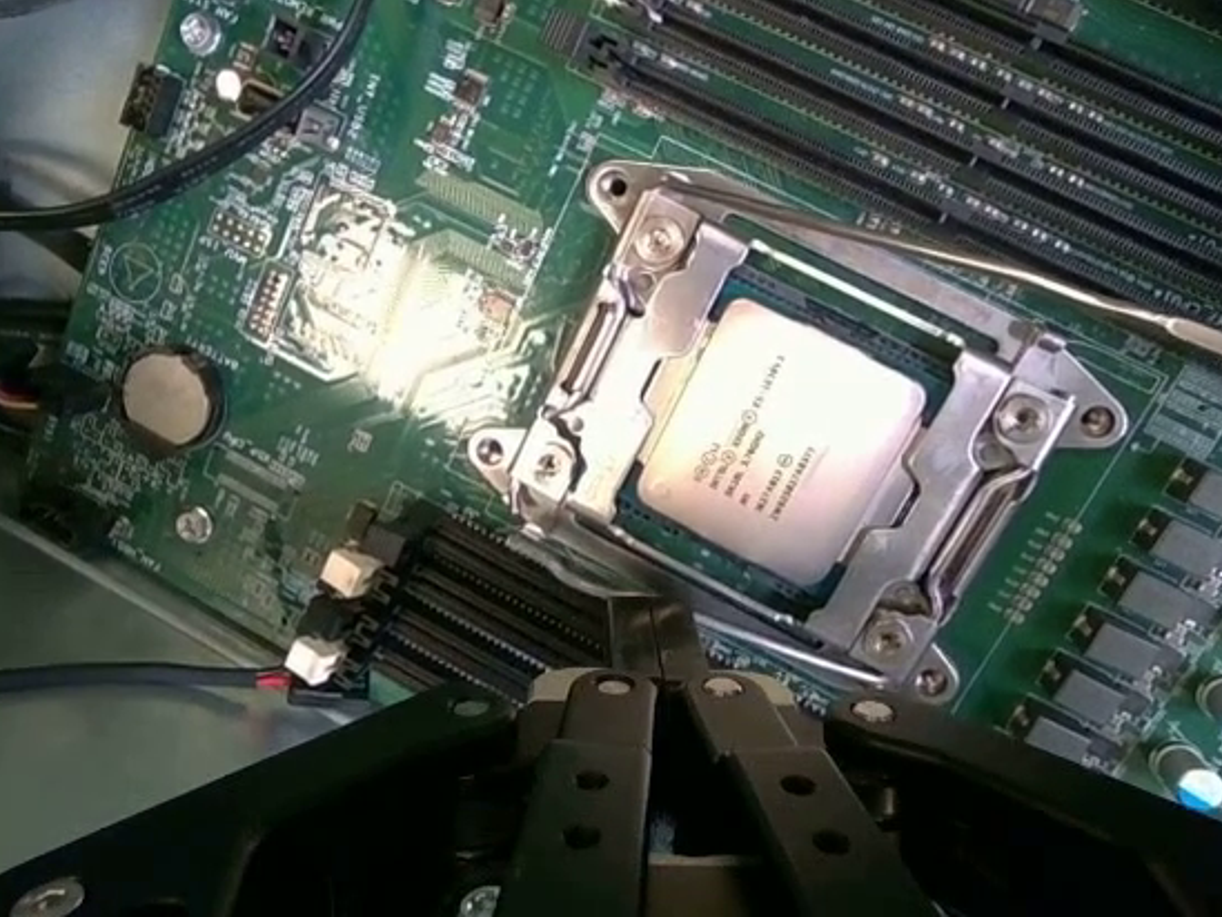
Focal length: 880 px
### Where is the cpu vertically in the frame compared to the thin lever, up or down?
down

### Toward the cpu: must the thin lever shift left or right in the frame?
left

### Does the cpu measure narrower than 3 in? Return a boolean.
True

